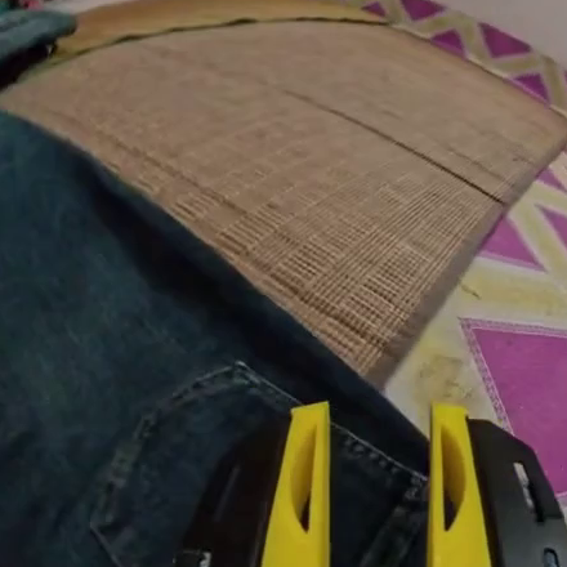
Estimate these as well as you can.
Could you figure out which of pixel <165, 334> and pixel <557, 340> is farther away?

pixel <557, 340>

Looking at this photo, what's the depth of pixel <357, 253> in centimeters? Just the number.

37.6

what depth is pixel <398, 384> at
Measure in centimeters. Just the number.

27.3

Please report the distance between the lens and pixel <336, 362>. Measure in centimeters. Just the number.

25.1

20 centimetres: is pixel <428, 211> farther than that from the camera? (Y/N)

Y

